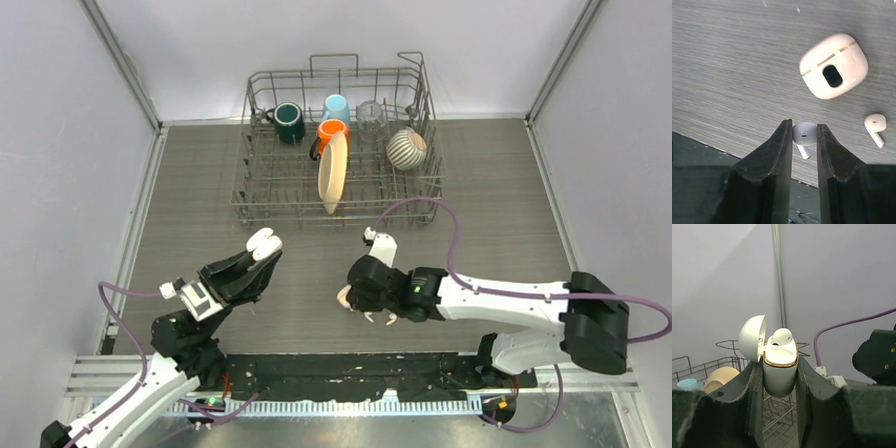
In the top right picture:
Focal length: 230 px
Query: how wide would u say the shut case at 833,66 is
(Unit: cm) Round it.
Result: Around 5 centimeters, I'd say.
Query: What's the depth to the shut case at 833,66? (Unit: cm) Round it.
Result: It's about 18 centimeters away.
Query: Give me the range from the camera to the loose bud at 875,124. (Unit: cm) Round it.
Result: Roughly 19 centimeters.
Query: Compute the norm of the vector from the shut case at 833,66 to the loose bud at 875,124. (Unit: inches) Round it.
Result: roughly 2 inches
